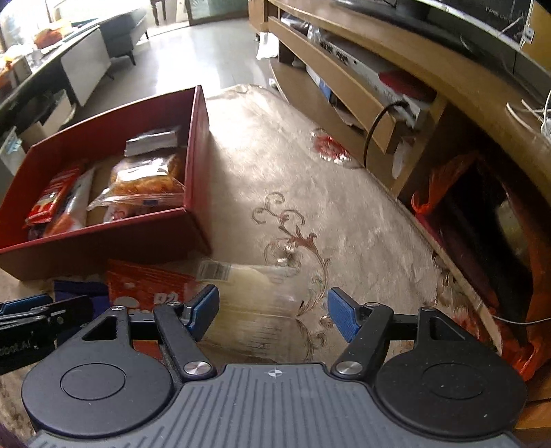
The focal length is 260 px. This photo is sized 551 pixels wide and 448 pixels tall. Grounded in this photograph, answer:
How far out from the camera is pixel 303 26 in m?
0.490

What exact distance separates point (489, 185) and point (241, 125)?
333 millimetres

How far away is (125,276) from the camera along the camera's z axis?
0.171m

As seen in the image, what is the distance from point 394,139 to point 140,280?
307 mm

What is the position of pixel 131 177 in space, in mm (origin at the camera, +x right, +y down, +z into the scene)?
(-125, -48, 195)

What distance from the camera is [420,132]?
0.912 ft

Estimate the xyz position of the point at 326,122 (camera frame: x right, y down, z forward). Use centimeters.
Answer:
(11.8, -25.3, 54.3)

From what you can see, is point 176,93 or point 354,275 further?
point 176,93

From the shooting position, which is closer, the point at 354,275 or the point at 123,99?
the point at 354,275

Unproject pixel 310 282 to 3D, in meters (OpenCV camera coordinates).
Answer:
(0.028, 0.039, 0.199)

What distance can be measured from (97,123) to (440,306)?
0.414m

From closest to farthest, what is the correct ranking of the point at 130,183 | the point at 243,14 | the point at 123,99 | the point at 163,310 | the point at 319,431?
the point at 319,431 → the point at 163,310 → the point at 130,183 → the point at 123,99 → the point at 243,14

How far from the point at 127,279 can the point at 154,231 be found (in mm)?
47

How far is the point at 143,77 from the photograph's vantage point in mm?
1043

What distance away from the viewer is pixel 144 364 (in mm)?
54

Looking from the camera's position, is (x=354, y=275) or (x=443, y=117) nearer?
(x=354, y=275)

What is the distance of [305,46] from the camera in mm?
426

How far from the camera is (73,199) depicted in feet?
0.715

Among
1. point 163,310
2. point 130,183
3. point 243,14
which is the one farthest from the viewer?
point 243,14

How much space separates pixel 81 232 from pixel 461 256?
0.434m

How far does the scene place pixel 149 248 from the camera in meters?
0.182

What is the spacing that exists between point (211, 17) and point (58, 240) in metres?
2.530

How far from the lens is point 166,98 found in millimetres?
240
